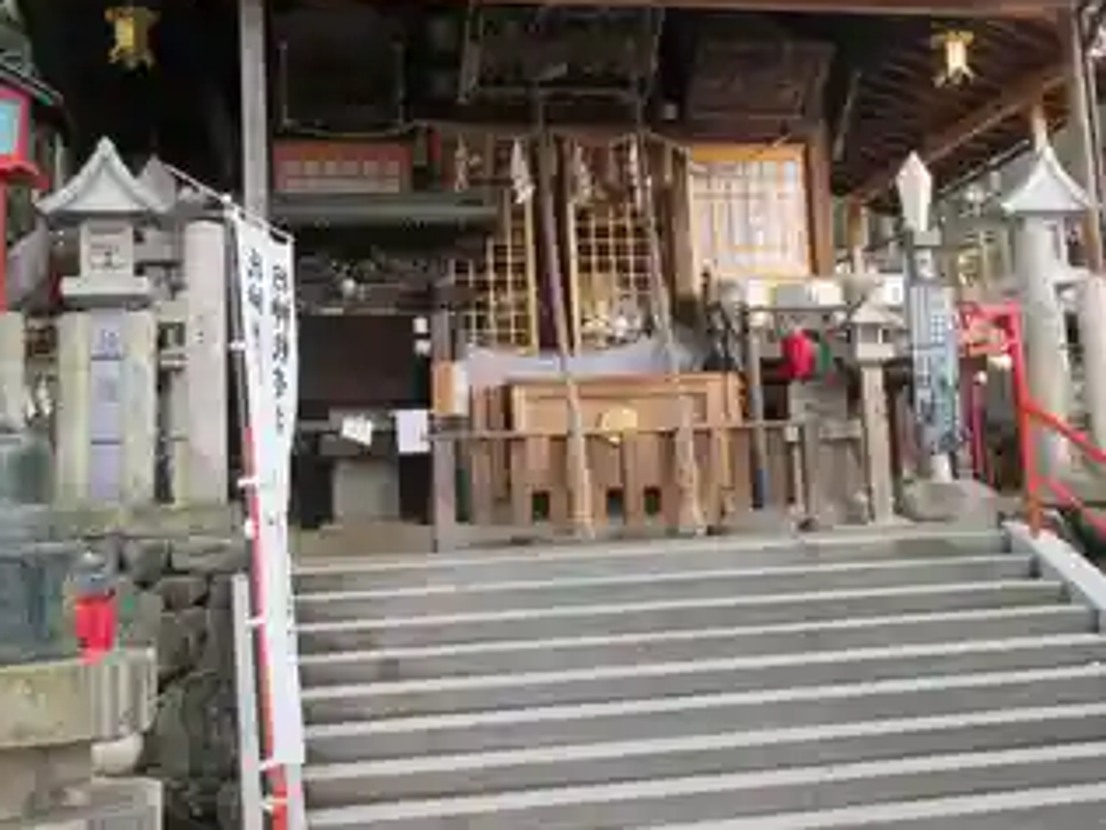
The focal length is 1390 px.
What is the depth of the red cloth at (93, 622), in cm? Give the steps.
Endpoints: (95, 593), (95, 658)
Physical span ≈ 30.0 cm
Apparent span = 658 − 593 = 65 px
Distance from the camera = focal length × physical span ÷ apparent span = 1390 × 30.0 ÷ 65 = 641.5 cm
